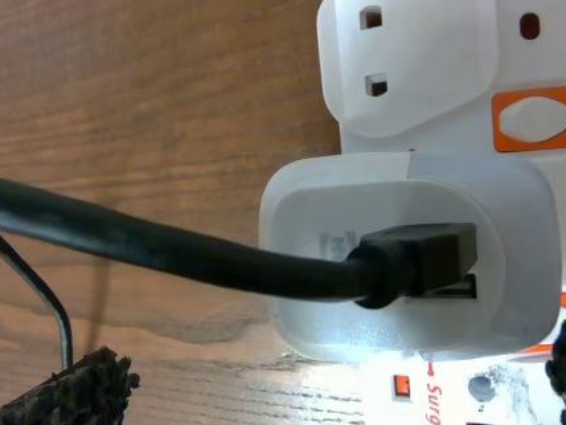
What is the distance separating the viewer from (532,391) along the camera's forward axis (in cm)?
11.0

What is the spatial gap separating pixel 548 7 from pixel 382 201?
0.227 ft

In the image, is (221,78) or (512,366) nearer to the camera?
(512,366)

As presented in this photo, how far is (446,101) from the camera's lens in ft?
0.359

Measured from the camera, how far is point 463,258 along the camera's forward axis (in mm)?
66

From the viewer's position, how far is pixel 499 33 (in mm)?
104

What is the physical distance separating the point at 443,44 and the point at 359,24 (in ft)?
0.079

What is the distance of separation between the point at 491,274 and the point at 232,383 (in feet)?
0.443

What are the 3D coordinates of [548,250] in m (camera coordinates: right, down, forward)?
(0.052, 0.008, 0.080)

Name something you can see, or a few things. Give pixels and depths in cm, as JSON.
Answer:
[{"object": "orange switch", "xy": [534, 121], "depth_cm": 10.5}, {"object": "socket strip", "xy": [537, 62], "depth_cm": 10.3}, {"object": "white adapter", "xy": [315, 329], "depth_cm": 10.1}]

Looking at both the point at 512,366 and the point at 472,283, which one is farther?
the point at 512,366

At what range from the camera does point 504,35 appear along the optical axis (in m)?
0.104

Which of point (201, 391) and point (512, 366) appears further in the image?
point (201, 391)

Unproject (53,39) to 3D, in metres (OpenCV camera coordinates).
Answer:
(-0.107, -0.081, 0.211)

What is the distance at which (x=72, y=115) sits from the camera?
0.691ft

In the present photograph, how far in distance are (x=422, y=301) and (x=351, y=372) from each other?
0.083 metres

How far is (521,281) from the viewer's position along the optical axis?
0.264 feet

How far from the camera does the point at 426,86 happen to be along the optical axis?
111 mm
